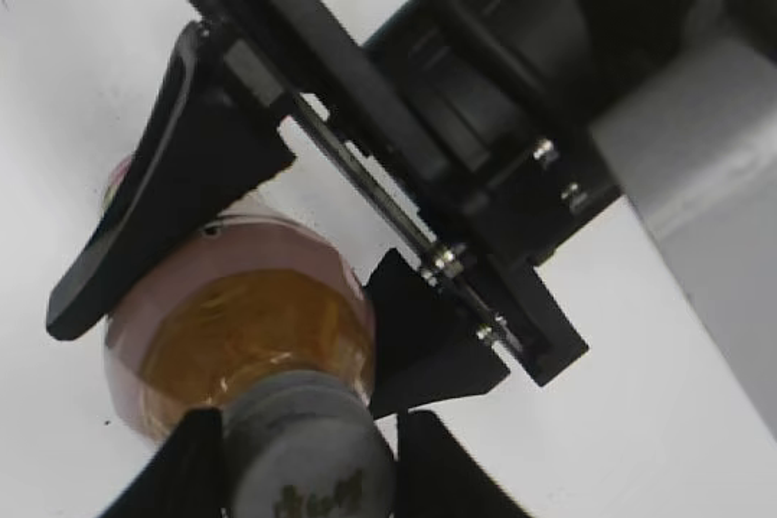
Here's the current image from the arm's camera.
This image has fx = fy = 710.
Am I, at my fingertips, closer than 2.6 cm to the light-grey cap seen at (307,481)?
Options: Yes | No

Yes

